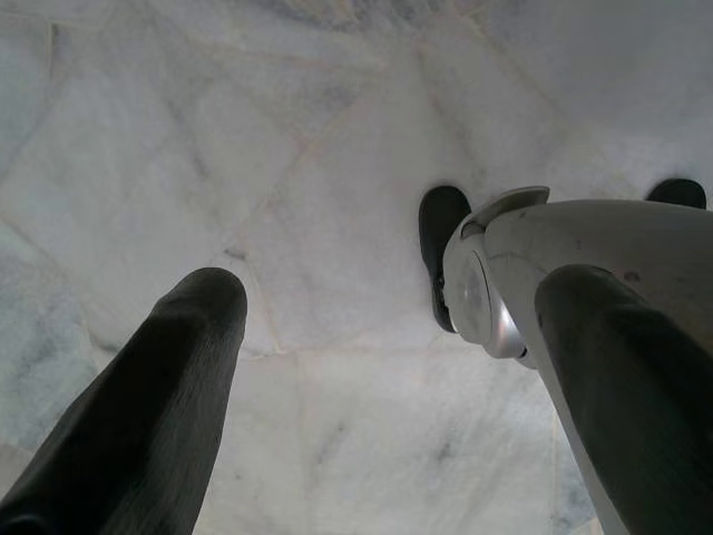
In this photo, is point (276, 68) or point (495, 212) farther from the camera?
point (276, 68)

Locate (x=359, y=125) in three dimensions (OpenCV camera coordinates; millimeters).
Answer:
(-1, -173, 558)

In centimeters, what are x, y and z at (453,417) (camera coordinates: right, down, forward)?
(12.8, 20.7, 62.1)

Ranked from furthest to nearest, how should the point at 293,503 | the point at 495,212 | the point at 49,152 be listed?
the point at 293,503 > the point at 49,152 > the point at 495,212

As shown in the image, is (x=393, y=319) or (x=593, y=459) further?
(x=393, y=319)

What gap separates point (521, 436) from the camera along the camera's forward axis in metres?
0.62

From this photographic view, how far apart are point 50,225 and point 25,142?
0.370ft

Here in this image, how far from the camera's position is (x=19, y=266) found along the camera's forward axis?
637 millimetres

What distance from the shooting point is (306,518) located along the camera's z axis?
2.204ft

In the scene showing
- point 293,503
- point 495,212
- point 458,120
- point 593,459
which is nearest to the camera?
point 593,459

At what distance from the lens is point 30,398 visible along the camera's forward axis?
0.68 metres

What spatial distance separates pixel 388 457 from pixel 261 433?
18.5 cm

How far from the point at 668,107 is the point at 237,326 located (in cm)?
61.2

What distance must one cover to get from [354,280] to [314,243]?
71 millimetres

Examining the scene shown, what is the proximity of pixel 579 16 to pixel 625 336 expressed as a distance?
22.65 inches

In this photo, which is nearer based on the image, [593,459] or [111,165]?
[593,459]

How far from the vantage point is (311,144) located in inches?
22.32

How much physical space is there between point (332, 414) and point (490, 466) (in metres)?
0.23

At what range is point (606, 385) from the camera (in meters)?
0.08

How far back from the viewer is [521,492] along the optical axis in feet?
2.08

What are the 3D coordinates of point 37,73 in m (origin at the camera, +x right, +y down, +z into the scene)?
(-0.413, -0.247, 0.578)

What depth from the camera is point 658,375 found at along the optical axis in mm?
66

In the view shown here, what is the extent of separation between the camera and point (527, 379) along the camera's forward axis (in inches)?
23.68
